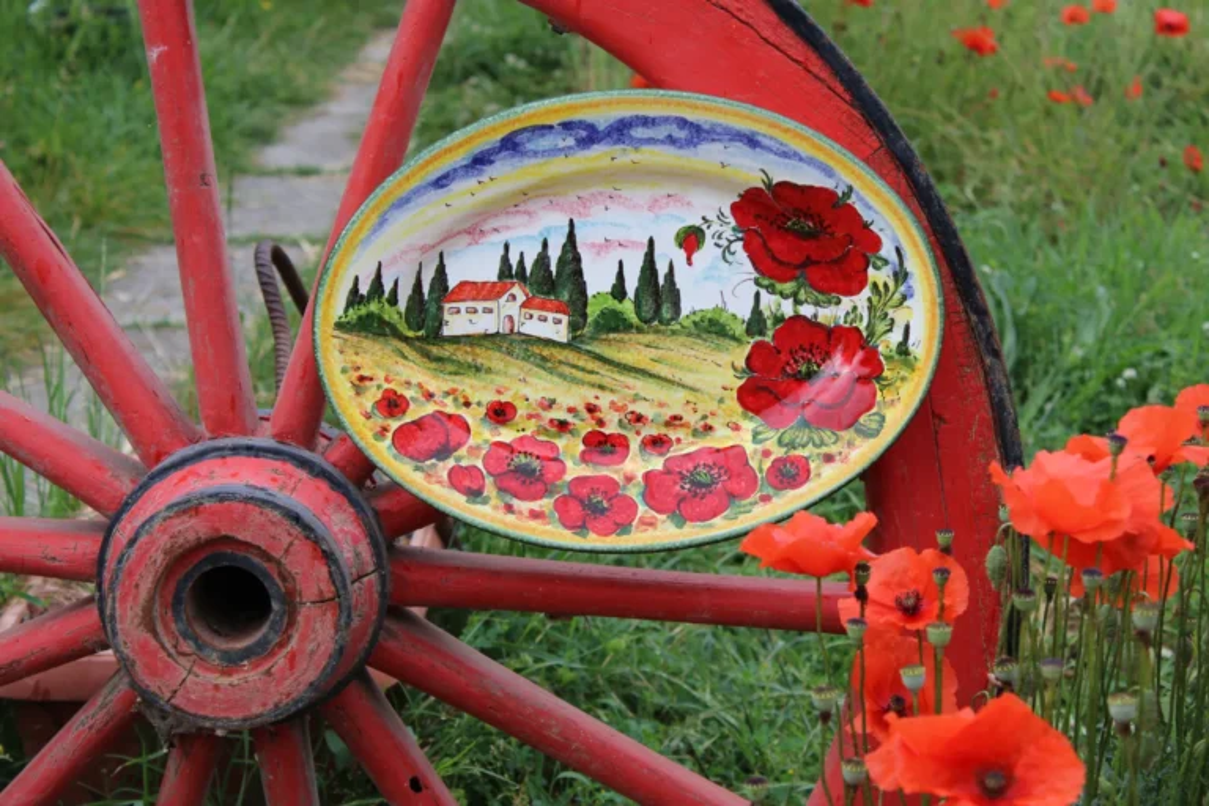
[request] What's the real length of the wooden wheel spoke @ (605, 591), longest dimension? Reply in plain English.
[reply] close to 0.29 metres
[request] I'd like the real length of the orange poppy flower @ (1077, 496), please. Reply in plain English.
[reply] Roughly 0.09 metres.
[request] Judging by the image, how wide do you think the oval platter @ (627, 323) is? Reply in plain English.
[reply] Something like 0.41 metres.
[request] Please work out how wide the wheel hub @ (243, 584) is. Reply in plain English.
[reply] Around 0.18 metres, I'd say.
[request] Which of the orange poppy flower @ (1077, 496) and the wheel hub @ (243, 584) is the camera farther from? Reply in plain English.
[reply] Farther: the wheel hub
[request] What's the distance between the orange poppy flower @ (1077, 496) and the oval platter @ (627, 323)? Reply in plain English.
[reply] Best guess: 0.40 metres.
